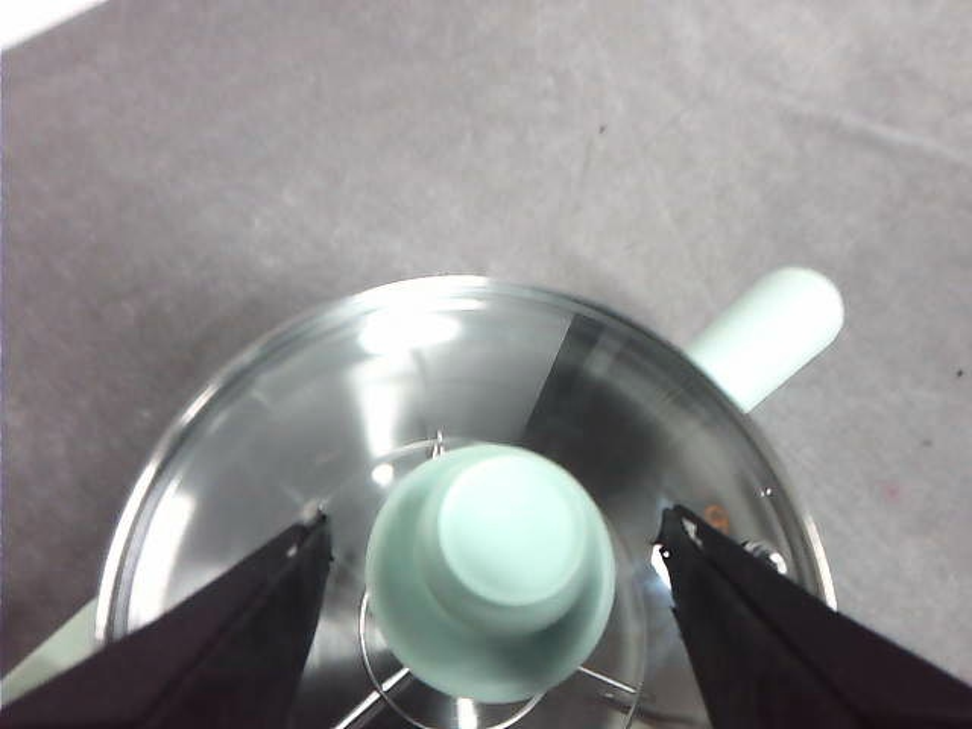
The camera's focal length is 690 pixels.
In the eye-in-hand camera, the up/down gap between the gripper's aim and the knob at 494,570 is 0.3 cm down.
